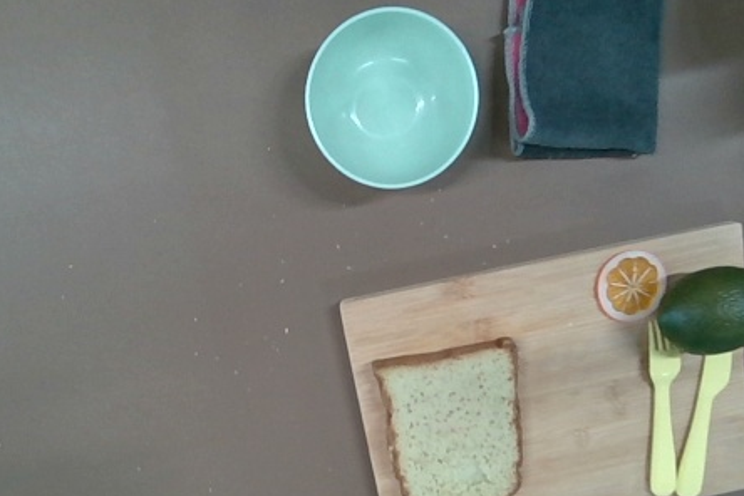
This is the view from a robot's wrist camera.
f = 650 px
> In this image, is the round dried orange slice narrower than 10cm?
Yes
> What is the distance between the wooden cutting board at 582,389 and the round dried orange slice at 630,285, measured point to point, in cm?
About 9.4cm
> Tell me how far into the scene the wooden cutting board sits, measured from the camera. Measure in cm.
About 54.0cm
